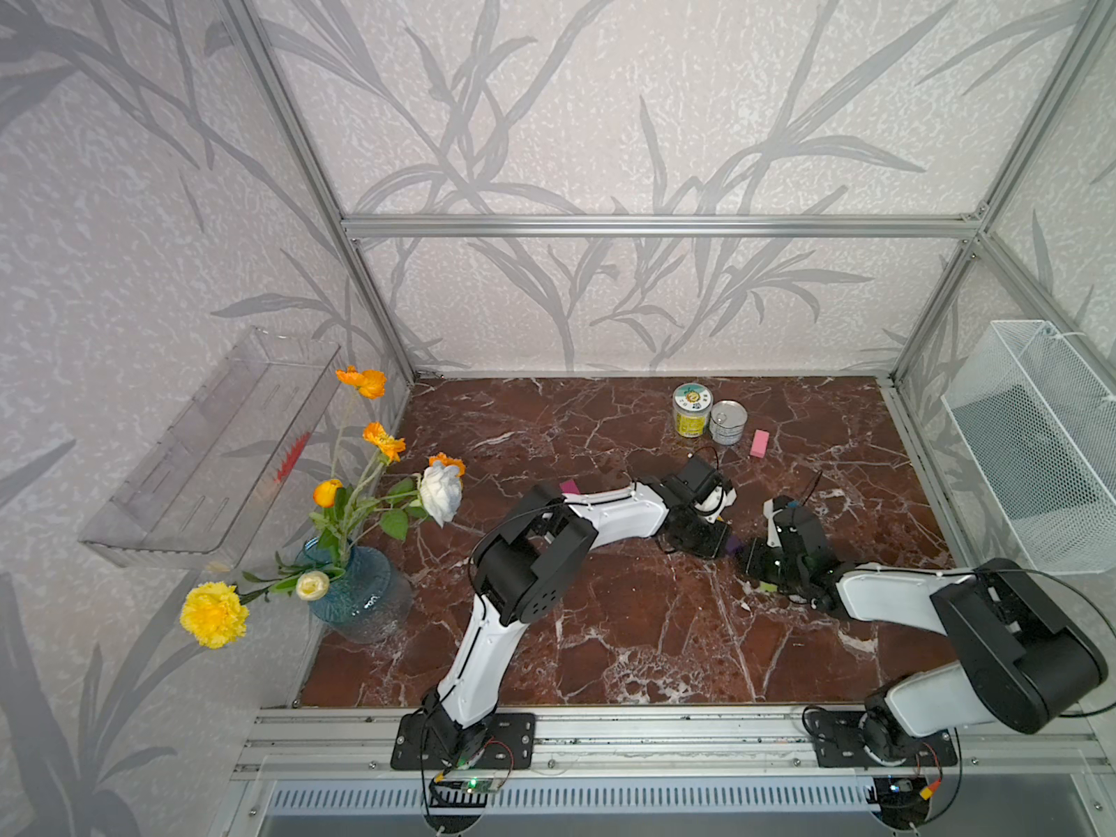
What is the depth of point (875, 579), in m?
0.611
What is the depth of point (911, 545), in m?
0.957
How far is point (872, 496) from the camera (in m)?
1.023
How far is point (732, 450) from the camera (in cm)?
109.6
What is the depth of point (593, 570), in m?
0.923
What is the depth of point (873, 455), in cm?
109.4
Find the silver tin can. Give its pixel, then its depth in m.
(728, 416), 1.079 m
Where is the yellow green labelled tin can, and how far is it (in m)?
(691, 400), 1.069 m
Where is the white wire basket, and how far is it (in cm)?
(1015, 404), 93.4 cm
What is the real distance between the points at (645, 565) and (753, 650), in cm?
22.8
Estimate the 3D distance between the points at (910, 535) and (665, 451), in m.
0.496
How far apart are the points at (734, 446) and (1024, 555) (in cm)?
52.4
